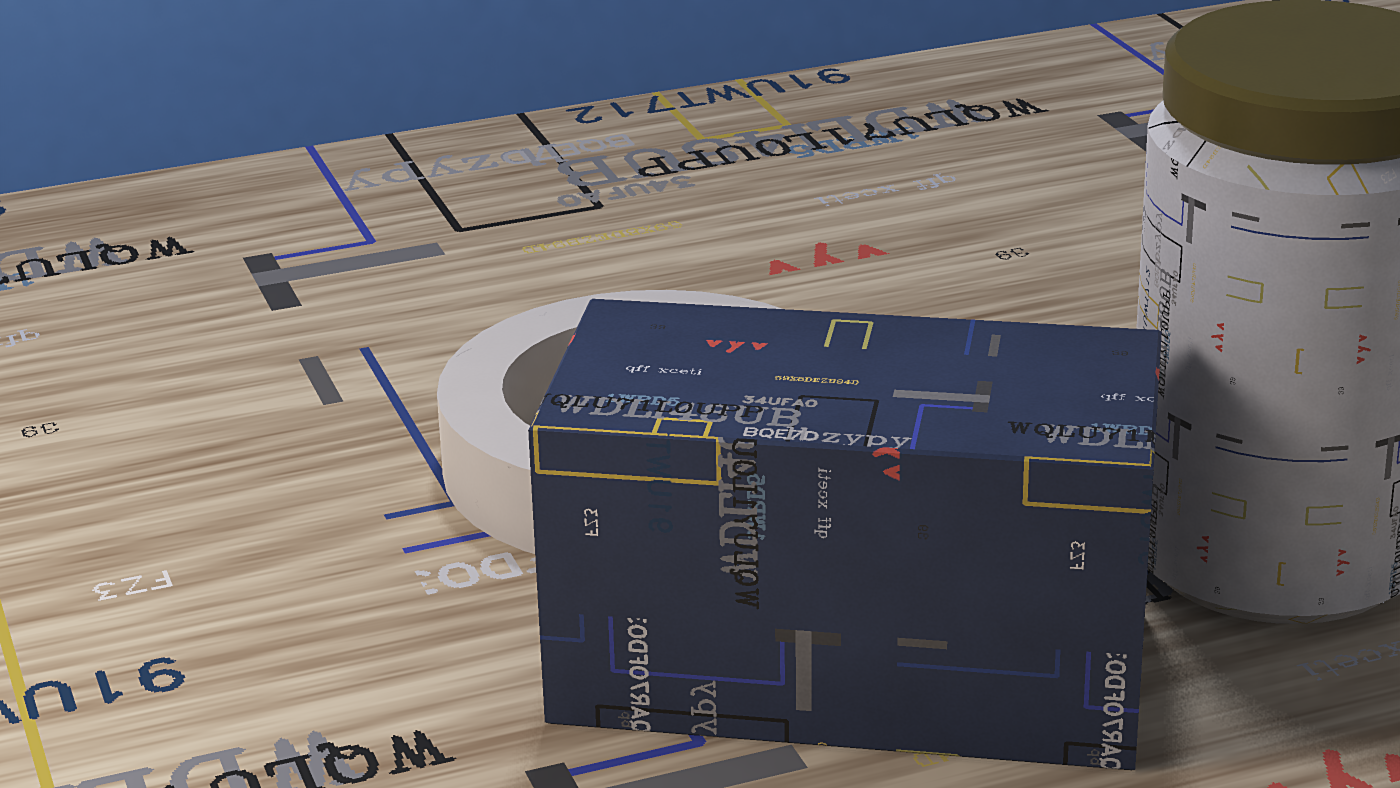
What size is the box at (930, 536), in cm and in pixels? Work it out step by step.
Actual size ≈ 13.2 cm
Opposite edges: (533, 513), (1148, 550)
Apparent size = √((1148 - 533)² + (550 - 513)²) = 616 px
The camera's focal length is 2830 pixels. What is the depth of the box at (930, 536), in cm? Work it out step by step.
Depth = focal length × actual size / apparent size = 2830 × 13.2 / 616 = 60.6 cm
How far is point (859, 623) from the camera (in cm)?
61.1
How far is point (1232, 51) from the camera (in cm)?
63.3
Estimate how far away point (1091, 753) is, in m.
0.62
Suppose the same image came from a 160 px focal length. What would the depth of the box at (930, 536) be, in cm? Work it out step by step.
Depth = focal length × actual size / apparent size = 160 × 13.2 / 616 = 3.4 cm
